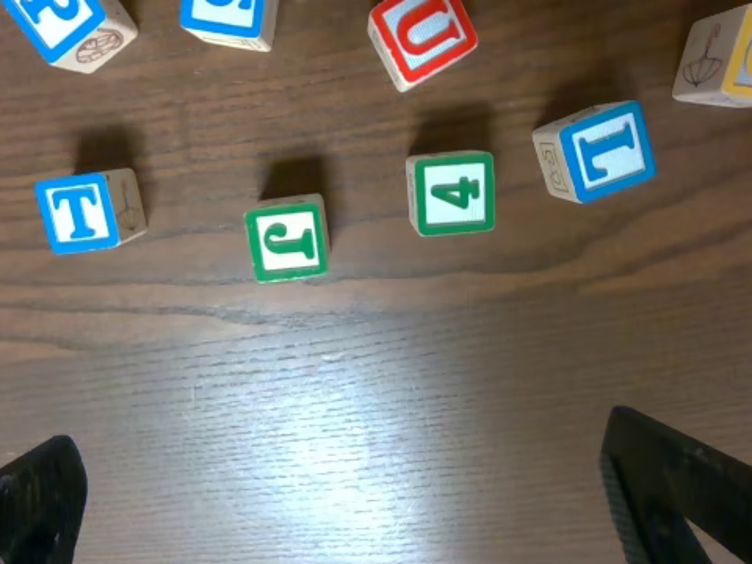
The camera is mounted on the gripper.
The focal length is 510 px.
What do the fingertips have to move, sideways, up/down and forward/back, to reach the cube @ x=594, y=149? Answer in a sentence.
The arm brings its fingertips to the cube @ x=594, y=149 by translating the gripper 9.9 centimeters to the right, 3.7 centimeters up and 12.1 centimeters forward.
How far is the block @ x=90, y=202 beyond where the jaws currently end, along the gripper axis? Answer in a sentence.
The block @ x=90, y=202 lies ahead of the gripper tips, along the gripper axis, by 12.5 centimeters.
how far left right up down to get on the block @ x=90, y=202
Answer in a sentence.
Lining the jaws up with the block @ x=90, y=202 requires a translation of 9.6 centimeters to the left and 1.5 centimeters up.
